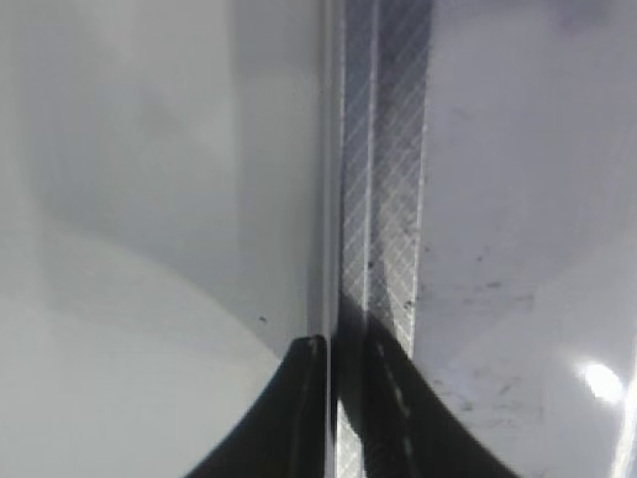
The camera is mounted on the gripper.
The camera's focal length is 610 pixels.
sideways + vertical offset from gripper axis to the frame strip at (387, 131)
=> right 0.007 m, then up 0.050 m
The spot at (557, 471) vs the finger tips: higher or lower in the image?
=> lower
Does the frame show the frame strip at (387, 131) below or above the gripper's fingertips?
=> above
